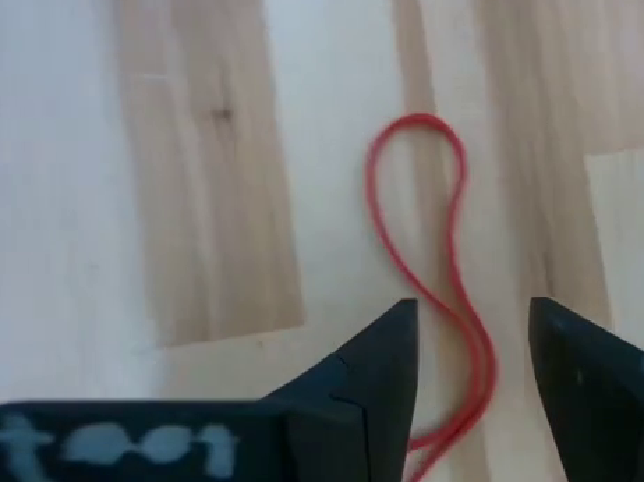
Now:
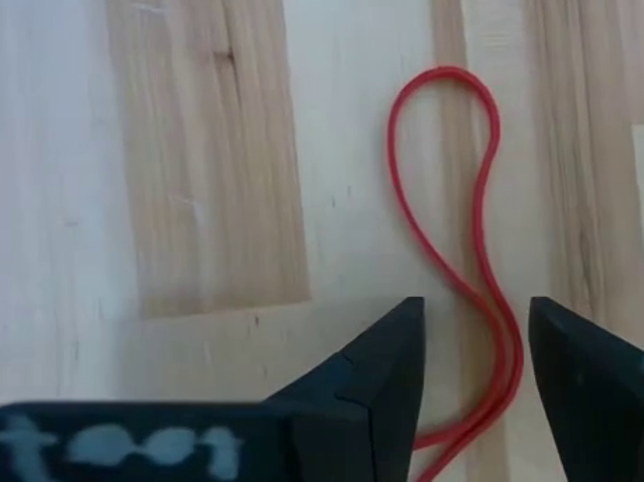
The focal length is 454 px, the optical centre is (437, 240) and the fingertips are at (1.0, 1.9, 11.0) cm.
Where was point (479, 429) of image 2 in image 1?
[459, 435]
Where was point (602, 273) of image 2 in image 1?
[564, 285]
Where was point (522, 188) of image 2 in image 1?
[488, 215]
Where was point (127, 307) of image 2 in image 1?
[145, 337]
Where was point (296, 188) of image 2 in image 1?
[289, 225]
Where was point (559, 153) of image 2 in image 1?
[521, 183]
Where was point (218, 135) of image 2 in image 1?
[218, 182]
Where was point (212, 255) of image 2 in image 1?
[217, 289]
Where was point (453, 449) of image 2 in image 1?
[437, 453]
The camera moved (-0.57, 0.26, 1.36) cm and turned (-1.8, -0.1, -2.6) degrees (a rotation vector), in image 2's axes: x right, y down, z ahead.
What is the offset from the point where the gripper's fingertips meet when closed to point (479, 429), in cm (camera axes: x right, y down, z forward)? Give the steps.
In image 1: (459, 435)
Lens distortion: small
With the camera's turn undone = (459, 435) rotated by (1.8, 0.1, 2.6) degrees = (451, 419)
Shift in x = 451 − 479 = -28 px
Pixels from centre = 451 − 437 = 14 px
Depth = (focal length × move right − pixels from centre × move ahead) ÷ shift = (454 × (-0.57) − 14 × 1.36) ÷ (-28) = (-258.78 − 19.04) ÷ (-28) = -277.82 ÷ (-28) = 9.9 cm
Right of the camera = (x − centre x) × depth ÷ focal length = (479 − 437) × 9.9 ÷ 454 = 0.9 cm
Down from the camera = (y − centre y) × depth ÷ focal length = (429 − 240) × 9.9 ÷ 454 = 4.1 cm
Offset = (right, down, depth) − fingertips = (0.9, 4.1, 9.9) − (1.0, 1.9, 11.0) = (-0.1, 2.2, -1.1) cm
Between the fingers? maybe
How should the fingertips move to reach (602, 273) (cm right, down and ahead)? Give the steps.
In image 1: (564, 285)
Lens distortion: small
With the camera's turn undone = (564, 285) rotated by (1.8, 0.1, 2.6) degrees = (563, 276)
Shift in x = 563 − 602 = -39 px
Pixels from centre = 563 − 437 = 126 px
Depth = (focal length × move right − pixels from centre × move ahead) ÷ shift = (454 × (-0.57) − 126 × 1.36) ÷ (-39) = (-258.78 − 171.36) ÷ (-39) = -430.14 ÷ (-39) = 11.0 cm
Right of the camera = (x − centre x) × depth ÷ focal length = (602 − 437) × 11.0 ÷ 454 = 4.0 cm
Down from the camera = (y − centre y) × depth ÷ focal length = (273 − 240) × 11.0 ÷ 454 = 0.8 cm
Offset = (right, down, depth) − fingertips = (4.0, 0.8, 11.0) − (1.0, 1.9, 11.0) = (3.0, -1.1, 0.0) cm
Between the fingers? maybe
